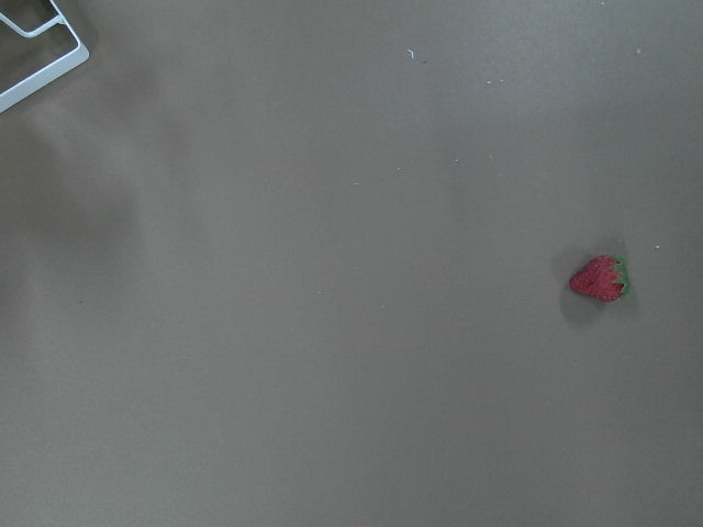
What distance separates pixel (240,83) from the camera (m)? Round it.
About 0.36 m.
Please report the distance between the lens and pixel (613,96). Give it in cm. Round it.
About 38 cm from the camera.
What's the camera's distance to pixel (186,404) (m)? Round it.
That's 0.34 m.
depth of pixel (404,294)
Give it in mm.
Somewhere near 356 mm.
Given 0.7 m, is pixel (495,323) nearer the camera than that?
Yes
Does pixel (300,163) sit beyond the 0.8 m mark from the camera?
No
